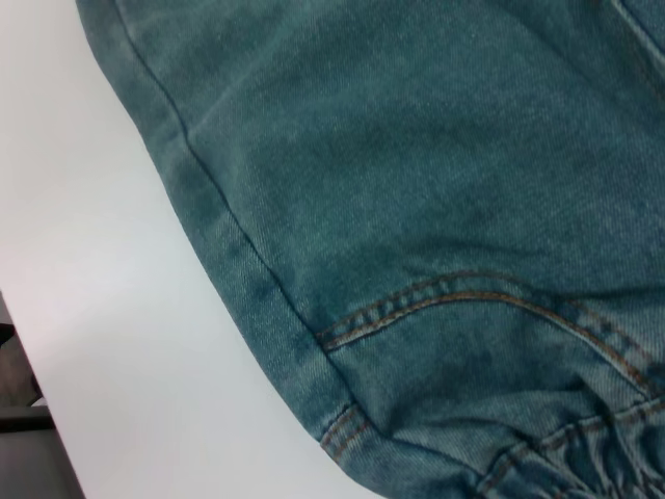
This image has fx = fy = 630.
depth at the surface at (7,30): 0.327 metres
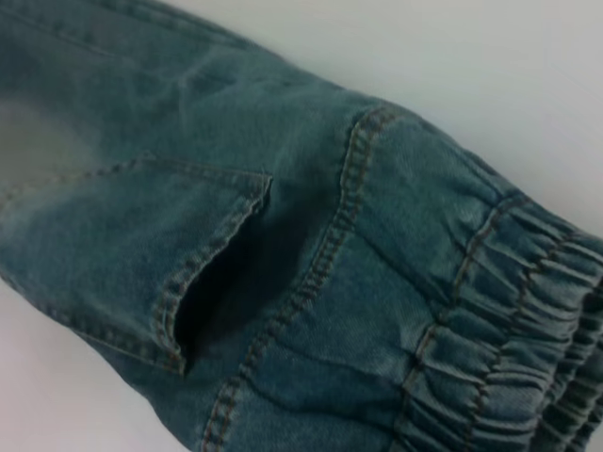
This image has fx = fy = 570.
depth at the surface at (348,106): 0.264 metres
